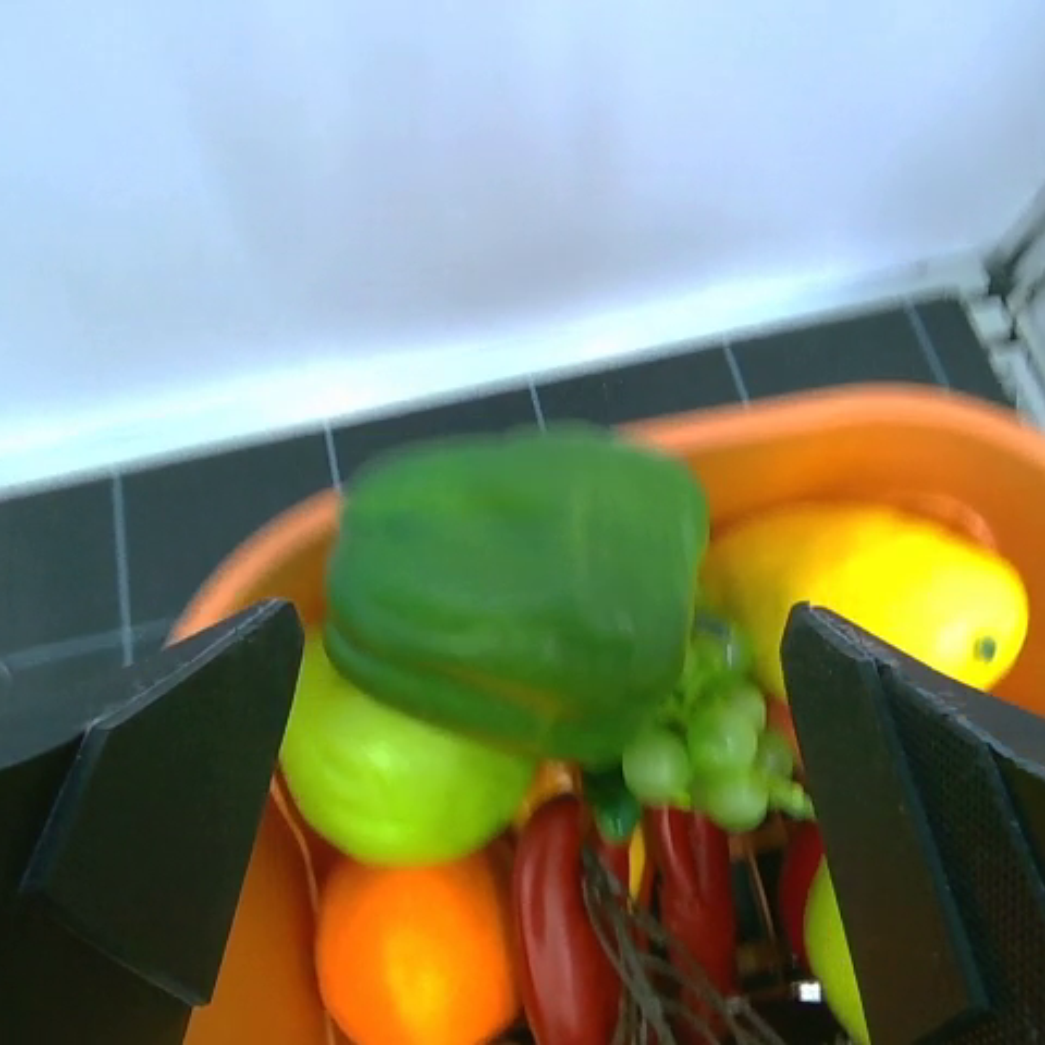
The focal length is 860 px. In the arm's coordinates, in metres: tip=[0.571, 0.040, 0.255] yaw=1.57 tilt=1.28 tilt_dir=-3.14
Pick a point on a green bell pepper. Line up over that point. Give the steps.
Green bell pepper: pixel (517, 575)
Where the gripper would land: (538, 673)
Offset right in the image: about -0.005 m
Offset up in the image: about 0.020 m
Image right, in the arm's axes = (cos(yaw), sin(yaw)) = (cos(1.57), sin(1.57)) = (0.001, 1.000)
Image up, in the arm's axes = (-sin(yaw), cos(yaw)) = (-1.000, 0.001)
Move = offset right * image right + offset up * image up = -0.005 * (0.001, 1.000) + 0.020 * (-1.000, 0.001) = (-0.020, -0.005) m
New position = tip + move = (0.571, 0.040) + (-0.020, -0.005) = (0.551, 0.035) m
Length of the move = sqrt((-0.020)^2 + (-0.005)^2) = 0.021 m
Already lined up (within 0.02 m)? 0.021 >= 0.02, so no
